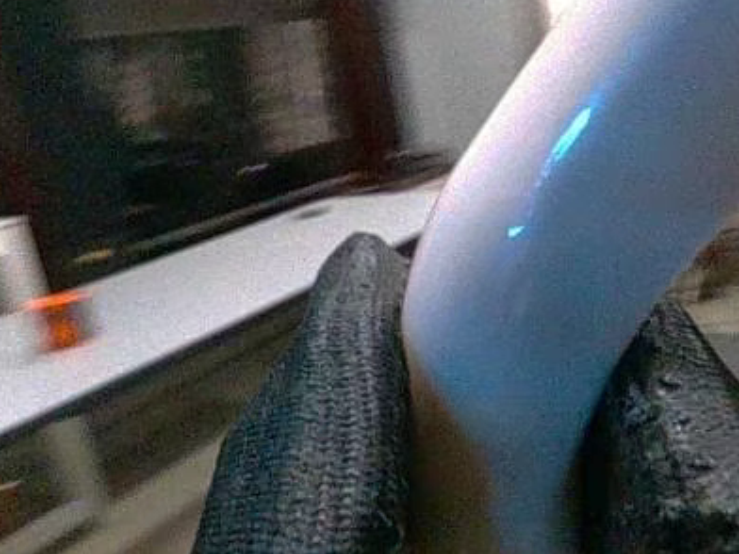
- measured depth of the dustpan handle at x=655, y=132 (inches): 2.5
- the surface at x=494, y=149 z distance from camera (inches): 2.8
- the surface at x=607, y=57 range from camera (inches): 2.5
- spatial distance the dustpan handle at x=655, y=132 to the surface at x=509, y=191 (inches): 0.5
- distance from camera to the surface at x=509, y=191 (inches): 2.6
- the surface at x=508, y=195 observed depth (inches): 2.6
